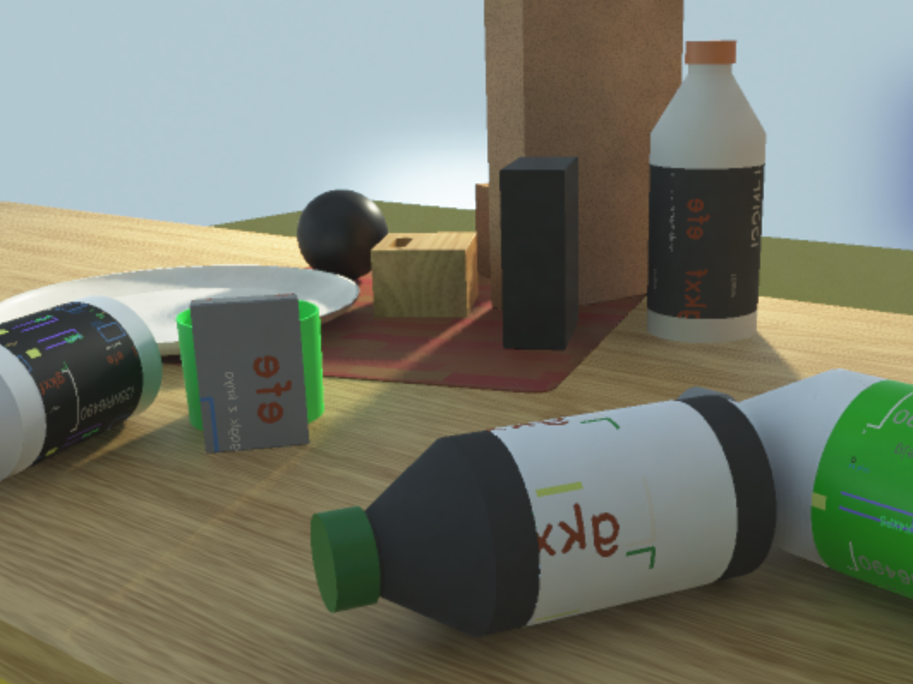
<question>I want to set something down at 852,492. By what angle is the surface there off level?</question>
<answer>Approx. 77 deg</answer>
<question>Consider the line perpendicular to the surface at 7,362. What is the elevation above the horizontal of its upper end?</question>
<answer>Approx. 47 deg</answer>
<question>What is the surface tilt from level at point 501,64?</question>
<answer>Approx. 90 deg</answer>
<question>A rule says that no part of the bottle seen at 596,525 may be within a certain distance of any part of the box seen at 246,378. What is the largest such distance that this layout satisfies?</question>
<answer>Approx. 0.16 m</answer>
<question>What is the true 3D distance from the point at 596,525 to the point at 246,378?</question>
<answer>Approx. 0.24 m</answer>
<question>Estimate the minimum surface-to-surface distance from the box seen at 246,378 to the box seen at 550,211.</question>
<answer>Approx. 0.18 m</answer>
